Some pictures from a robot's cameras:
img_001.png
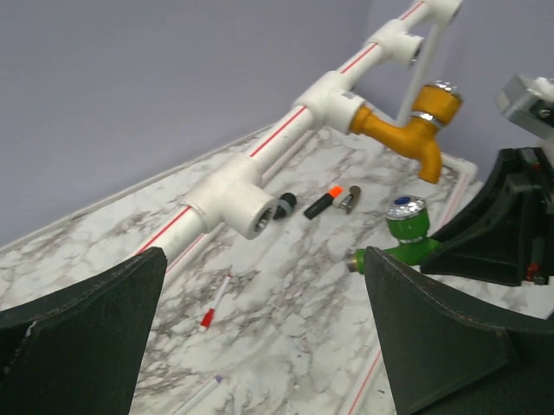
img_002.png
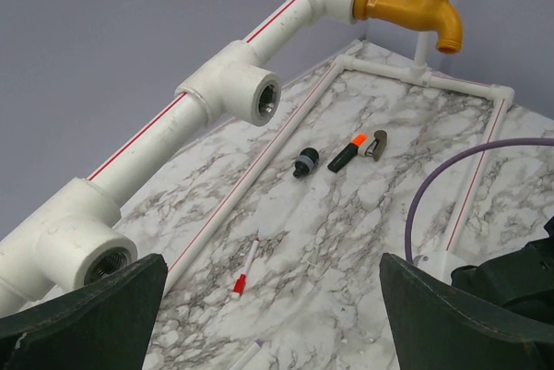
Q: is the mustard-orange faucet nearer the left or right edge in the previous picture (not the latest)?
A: right
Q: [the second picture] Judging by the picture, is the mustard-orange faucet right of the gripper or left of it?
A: right
